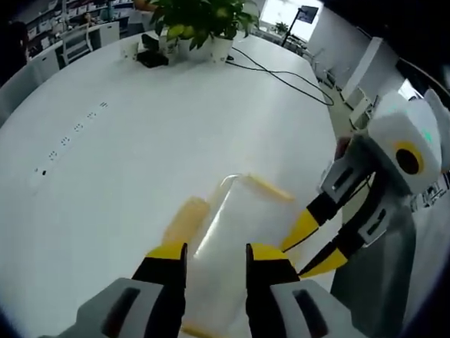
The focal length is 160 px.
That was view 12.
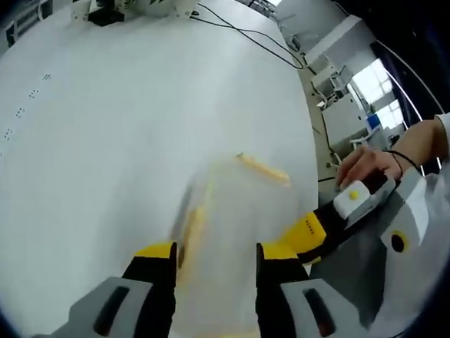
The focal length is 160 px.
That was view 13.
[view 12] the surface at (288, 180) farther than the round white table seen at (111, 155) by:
6.3 centimetres
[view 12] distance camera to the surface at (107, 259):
14.5 centimetres
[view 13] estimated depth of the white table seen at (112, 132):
16.4 centimetres
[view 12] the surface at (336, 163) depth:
11.7 centimetres
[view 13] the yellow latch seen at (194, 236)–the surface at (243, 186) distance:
10.0 centimetres
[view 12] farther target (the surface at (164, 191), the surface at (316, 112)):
The surface at (316, 112)
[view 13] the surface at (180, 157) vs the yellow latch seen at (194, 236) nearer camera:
The yellow latch seen at (194, 236)
